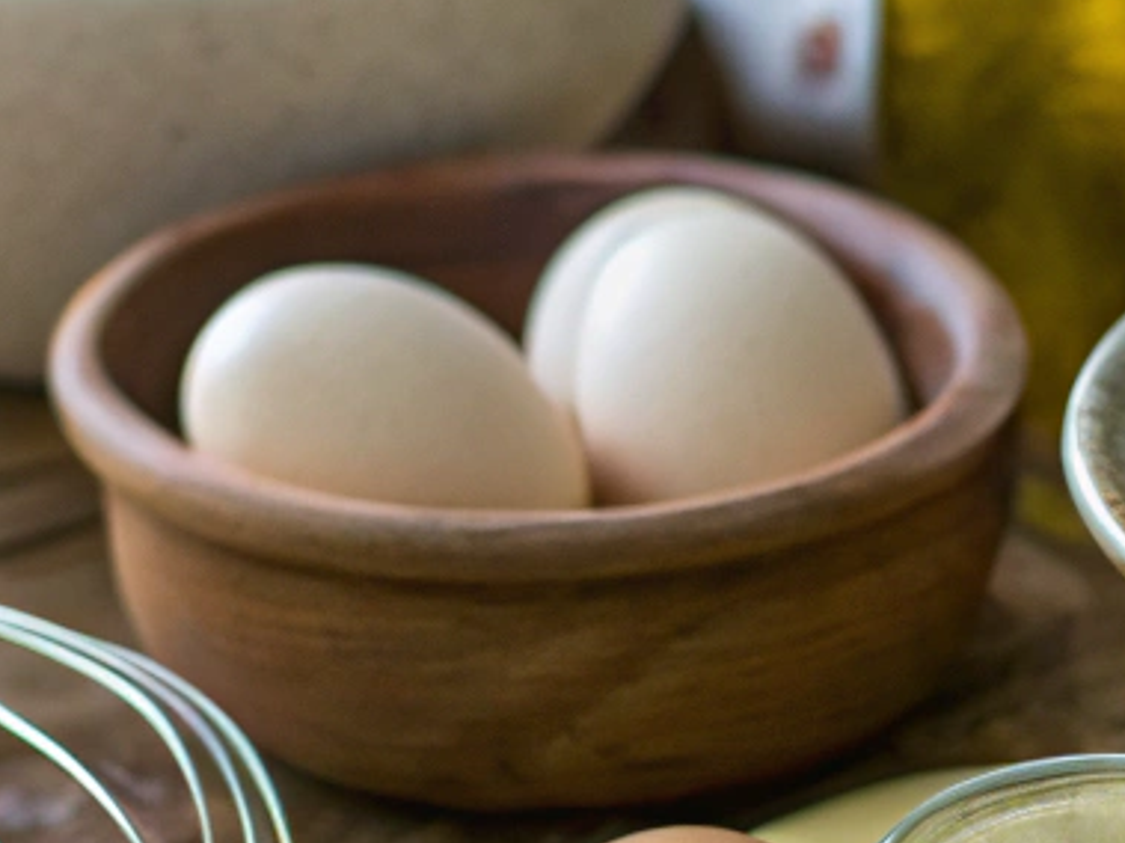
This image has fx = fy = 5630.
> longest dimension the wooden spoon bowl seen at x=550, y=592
The real-world length of the wooden spoon bowl seen at x=550, y=592 comes to approximately 0.127 metres.
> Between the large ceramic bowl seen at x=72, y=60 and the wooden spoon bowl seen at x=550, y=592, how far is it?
Measured point to point, the wooden spoon bowl seen at x=550, y=592 and the large ceramic bowl seen at x=72, y=60 are 0.153 metres apart.
